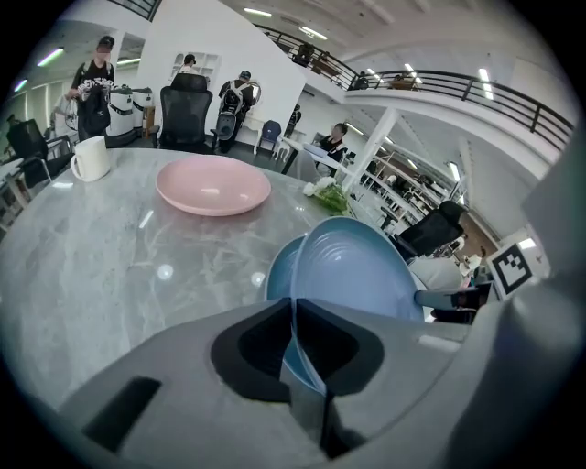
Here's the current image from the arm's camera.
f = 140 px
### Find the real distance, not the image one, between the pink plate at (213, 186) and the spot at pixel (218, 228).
The distance from the pink plate at (213, 186) to the spot at pixel (218, 228) is 14.3 cm.

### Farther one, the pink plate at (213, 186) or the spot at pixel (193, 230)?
As for the pink plate at (213, 186) and the spot at pixel (193, 230), the farther away is the pink plate at (213, 186).

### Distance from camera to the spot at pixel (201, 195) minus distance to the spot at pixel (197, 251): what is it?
How much farther the spot at pixel (201, 195) is than the spot at pixel (197, 251) from the camera: 8.8 cm.

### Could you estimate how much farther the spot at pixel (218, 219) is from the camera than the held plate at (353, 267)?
The spot at pixel (218, 219) is more remote from the camera than the held plate at (353, 267) by 7.1 cm.

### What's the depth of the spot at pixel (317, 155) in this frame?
The distance from the camera to the spot at pixel (317, 155) is 115.6 cm.

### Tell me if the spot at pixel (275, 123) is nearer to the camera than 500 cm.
yep

